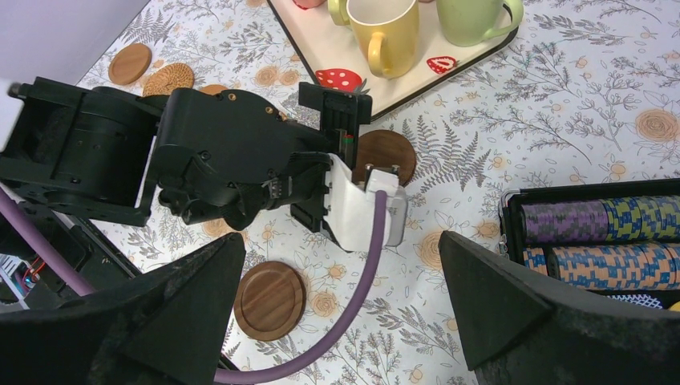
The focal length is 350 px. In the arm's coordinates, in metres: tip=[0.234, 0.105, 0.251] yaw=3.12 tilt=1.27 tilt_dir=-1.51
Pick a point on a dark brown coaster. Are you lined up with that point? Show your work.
Dark brown coaster: at (270, 293)
Spot straight below the gripper: (405, 298)
Gap right in the image: about -0.155 m
Gap up in the image: about 0.010 m
Image right, in the arm's axes = (cos(yaw), sin(yaw)) = (cos(3.12), sin(3.12)) = (-1.000, 0.022)
Image up, in the arm's axes = (-sin(yaw), cos(yaw)) = (-0.022, -1.000)
Move = gap right * image right + gap up * image up = -0.155 * (-1.000, 0.022) + 0.010 * (-0.022, -1.000) = (0.155, -0.013) m
New position = tip + move = (0.234, 0.105) + (0.155, -0.013) = (0.389, 0.092) m
Distance to move = sqrt(0.155^2 + (-0.013)^2) = 0.156 m
Lined up (within 0.02 m)? 0.156 >= 0.02, so no
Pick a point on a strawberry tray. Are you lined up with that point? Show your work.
Strawberry tray: at (333, 60)
Spot straight below the gripper: (405, 298)
Gap right in the image: about -0.081 m
Gap up in the image: about 0.337 m
Image right, in the arm's axes = (cos(yaw), sin(yaw)) = (cos(3.12), sin(3.12)) = (-1.000, 0.022)
Image up, in the arm's axes = (-sin(yaw), cos(yaw)) = (-0.022, -1.000)
Move = gap right * image right + gap up * image up = -0.081 * (-1.000, 0.022) + 0.337 * (-0.022, -1.000) = (0.074, -0.339) m
New position = tip + move = (0.234, 0.105) + (0.074, -0.339) = (0.308, -0.234) m
Distance to move = sqrt(0.074^2 + (-0.339)^2) = 0.347 m
Lined up (within 0.02 m)? 0.347 >= 0.02, so no
